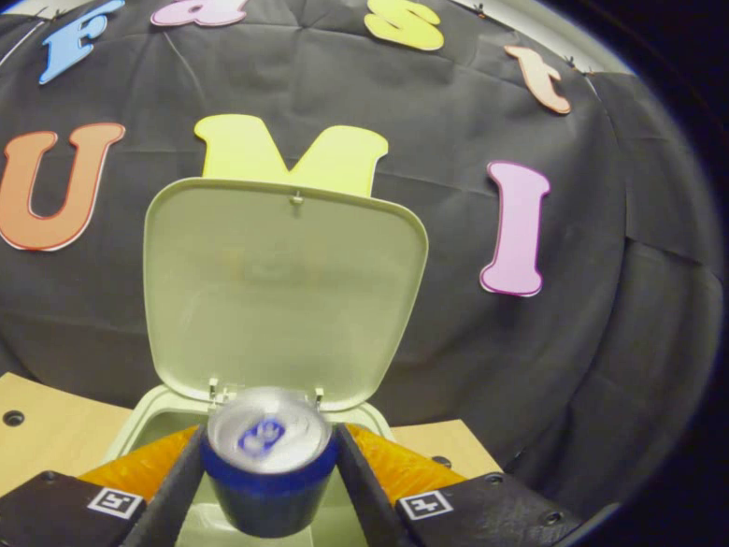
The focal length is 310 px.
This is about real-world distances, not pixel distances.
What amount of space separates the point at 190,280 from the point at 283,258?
0.209ft

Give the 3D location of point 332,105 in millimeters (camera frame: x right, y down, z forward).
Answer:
(-33, -348, 465)

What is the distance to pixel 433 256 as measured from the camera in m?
0.54

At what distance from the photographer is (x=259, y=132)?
1.445ft

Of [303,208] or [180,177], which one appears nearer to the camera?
[303,208]

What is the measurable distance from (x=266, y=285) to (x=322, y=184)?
13.66 inches

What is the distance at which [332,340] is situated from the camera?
215mm

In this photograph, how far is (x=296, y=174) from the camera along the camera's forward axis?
0.47 m

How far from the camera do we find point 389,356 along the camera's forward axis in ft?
0.76

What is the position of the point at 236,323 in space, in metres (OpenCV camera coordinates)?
(-0.087, 0.040, 0.190)

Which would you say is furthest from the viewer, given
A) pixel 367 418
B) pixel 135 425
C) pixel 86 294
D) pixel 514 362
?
pixel 514 362

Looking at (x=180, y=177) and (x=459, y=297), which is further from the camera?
(x=459, y=297)

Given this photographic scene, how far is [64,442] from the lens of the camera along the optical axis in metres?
0.23

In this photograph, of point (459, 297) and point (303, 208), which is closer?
point (303, 208)

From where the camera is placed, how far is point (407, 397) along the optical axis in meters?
0.59

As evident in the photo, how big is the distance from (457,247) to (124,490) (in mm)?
570

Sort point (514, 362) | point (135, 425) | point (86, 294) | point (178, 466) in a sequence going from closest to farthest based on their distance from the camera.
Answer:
point (178, 466), point (135, 425), point (86, 294), point (514, 362)

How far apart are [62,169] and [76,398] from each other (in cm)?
55.8

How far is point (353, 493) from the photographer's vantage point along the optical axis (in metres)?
0.08

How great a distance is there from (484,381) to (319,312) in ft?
1.96

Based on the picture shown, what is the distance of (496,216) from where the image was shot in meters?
0.54

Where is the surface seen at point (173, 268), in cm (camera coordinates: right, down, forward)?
(-11.9, -0.5, 16.2)

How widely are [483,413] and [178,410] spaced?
734mm
